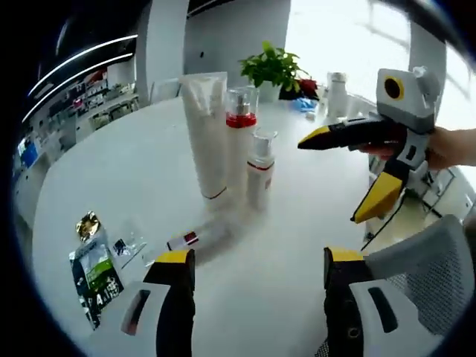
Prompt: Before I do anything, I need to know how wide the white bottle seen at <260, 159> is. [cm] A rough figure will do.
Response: approx. 3 cm

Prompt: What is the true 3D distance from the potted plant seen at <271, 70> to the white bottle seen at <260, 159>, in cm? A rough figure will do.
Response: approx. 78 cm

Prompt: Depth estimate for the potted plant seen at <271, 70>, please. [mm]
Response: approx. 695 mm

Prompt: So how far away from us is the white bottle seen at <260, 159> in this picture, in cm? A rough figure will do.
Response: approx. 18 cm

